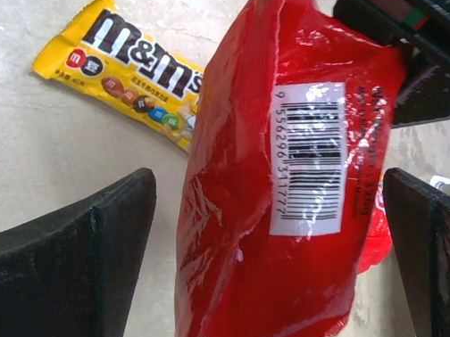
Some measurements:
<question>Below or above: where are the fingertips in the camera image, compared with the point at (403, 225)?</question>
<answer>above</answer>
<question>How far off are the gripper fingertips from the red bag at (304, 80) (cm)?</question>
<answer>4.8 centimetres</answer>
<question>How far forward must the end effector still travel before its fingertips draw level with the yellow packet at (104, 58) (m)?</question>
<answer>0.099 metres</answer>
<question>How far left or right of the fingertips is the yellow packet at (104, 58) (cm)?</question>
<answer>10.0 centimetres to the left</answer>
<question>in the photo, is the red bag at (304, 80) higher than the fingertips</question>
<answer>yes</answer>
